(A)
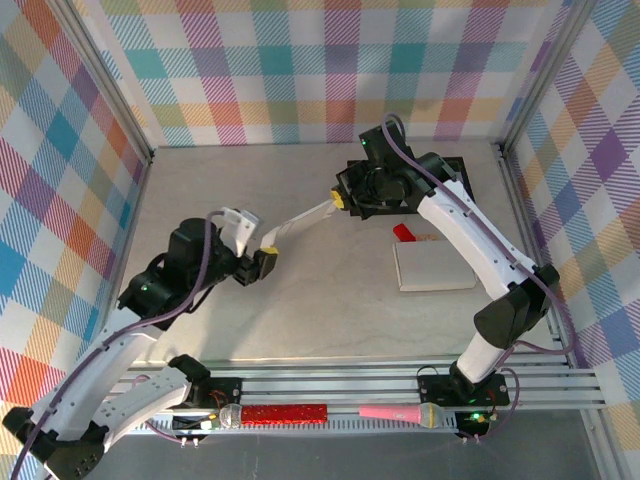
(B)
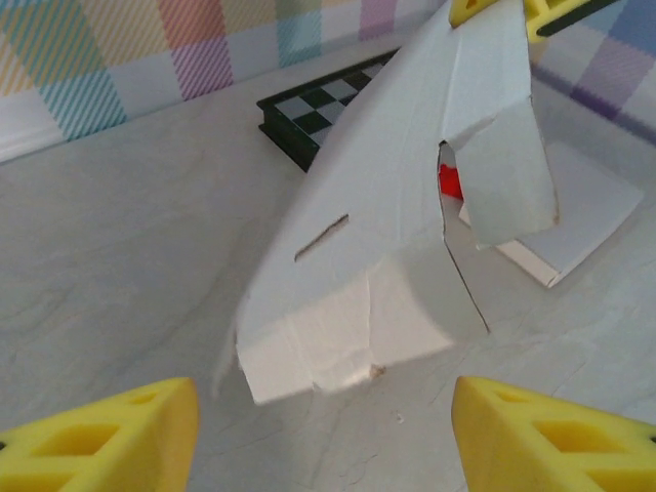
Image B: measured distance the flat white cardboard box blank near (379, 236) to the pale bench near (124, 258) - 40.0 cm
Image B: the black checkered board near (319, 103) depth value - 56.5 cm
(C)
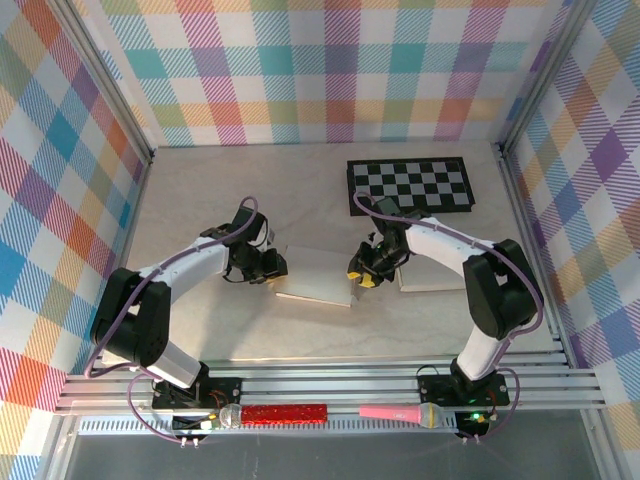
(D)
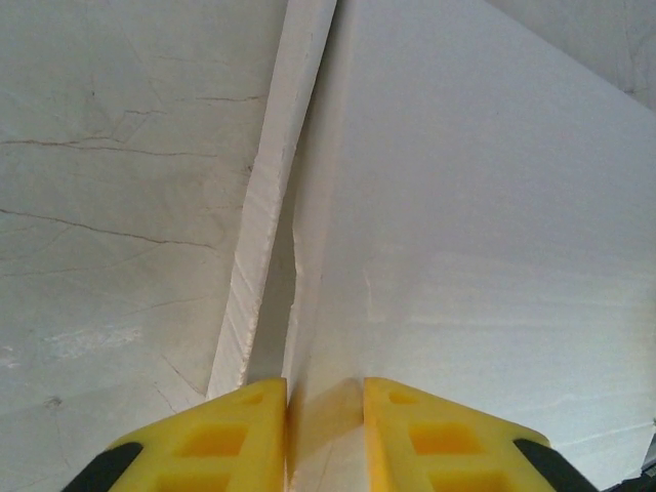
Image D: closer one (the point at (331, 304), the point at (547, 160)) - the point at (331, 304)
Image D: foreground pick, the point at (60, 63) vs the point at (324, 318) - the point at (60, 63)
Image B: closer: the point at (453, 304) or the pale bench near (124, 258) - the point at (453, 304)
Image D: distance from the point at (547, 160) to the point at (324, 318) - 12.7 cm
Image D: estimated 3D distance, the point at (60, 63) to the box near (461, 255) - 15.4 cm
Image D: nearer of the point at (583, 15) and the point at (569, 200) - the point at (583, 15)
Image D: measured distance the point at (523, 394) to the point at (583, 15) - 19.7 cm
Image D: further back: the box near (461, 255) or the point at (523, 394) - the point at (523, 394)
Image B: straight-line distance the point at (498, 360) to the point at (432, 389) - 7.5 cm
